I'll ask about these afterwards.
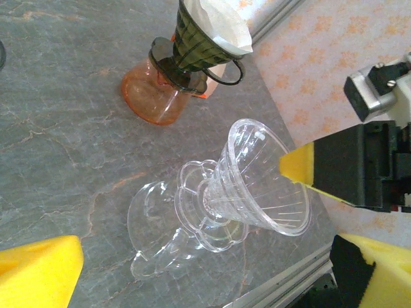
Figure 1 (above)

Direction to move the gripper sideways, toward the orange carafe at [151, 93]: left.
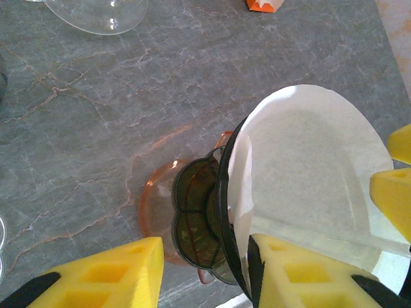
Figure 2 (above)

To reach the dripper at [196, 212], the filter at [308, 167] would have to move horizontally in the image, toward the left.
